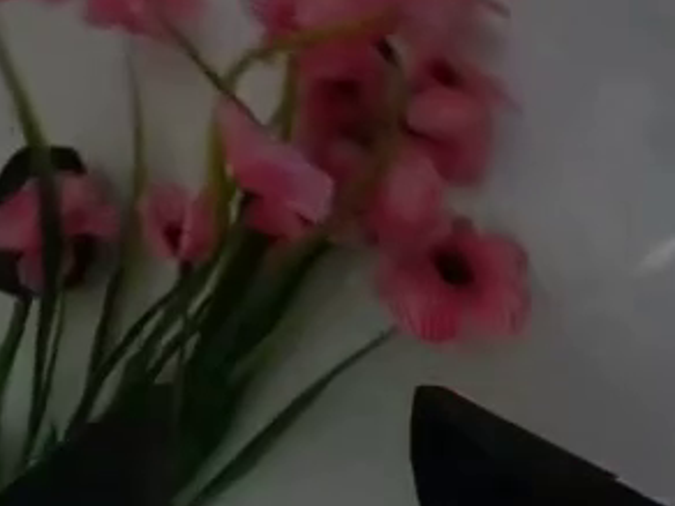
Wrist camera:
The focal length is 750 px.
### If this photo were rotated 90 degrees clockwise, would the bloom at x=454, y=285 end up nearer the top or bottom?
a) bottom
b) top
a) bottom

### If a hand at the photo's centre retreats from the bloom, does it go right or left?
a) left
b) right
a) left

